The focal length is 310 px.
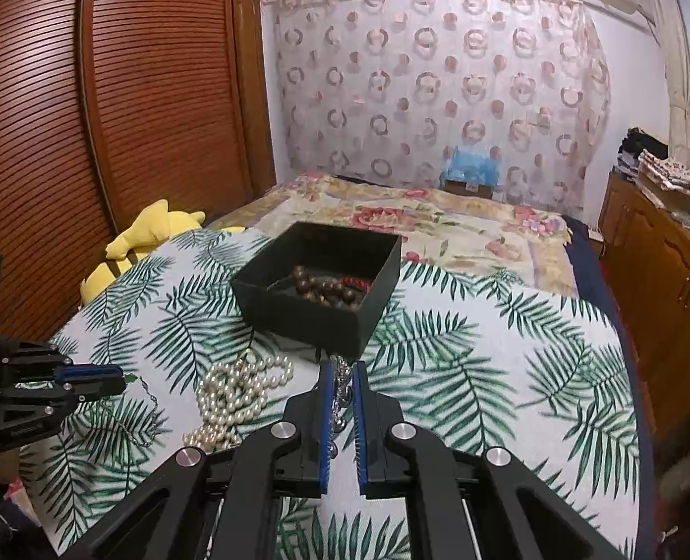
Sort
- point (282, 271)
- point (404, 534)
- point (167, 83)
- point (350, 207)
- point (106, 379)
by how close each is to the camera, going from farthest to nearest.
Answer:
point (350, 207)
point (167, 83)
point (282, 271)
point (106, 379)
point (404, 534)

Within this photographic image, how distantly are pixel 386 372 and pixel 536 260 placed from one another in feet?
3.00

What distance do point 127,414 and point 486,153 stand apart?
2129 millimetres

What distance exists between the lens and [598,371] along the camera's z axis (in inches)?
8.24

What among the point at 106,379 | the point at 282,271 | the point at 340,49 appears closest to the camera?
the point at 106,379

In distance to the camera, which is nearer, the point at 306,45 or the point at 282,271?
the point at 282,271

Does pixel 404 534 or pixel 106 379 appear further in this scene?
pixel 106 379

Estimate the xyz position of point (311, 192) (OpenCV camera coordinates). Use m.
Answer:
(-0.156, -0.412, 1.388)

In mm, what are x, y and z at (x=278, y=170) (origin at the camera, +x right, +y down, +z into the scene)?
(-552, -926, 2416)

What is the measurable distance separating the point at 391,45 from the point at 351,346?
2082 mm

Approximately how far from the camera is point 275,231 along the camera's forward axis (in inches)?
42.32

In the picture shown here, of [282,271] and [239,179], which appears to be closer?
[282,271]

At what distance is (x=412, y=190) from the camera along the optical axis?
1.38 metres

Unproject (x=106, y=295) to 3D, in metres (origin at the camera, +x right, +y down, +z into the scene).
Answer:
(-0.362, 0.018, 0.361)

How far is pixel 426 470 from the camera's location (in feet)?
0.20

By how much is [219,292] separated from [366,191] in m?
1.18

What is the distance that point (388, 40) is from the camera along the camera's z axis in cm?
153.2

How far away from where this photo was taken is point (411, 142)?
189.6 centimetres

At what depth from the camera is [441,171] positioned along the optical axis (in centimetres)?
193.3

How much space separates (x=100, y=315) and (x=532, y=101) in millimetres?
2187

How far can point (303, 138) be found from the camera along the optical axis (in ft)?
7.14

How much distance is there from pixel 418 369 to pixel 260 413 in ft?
0.44

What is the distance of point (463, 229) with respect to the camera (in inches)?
42.35
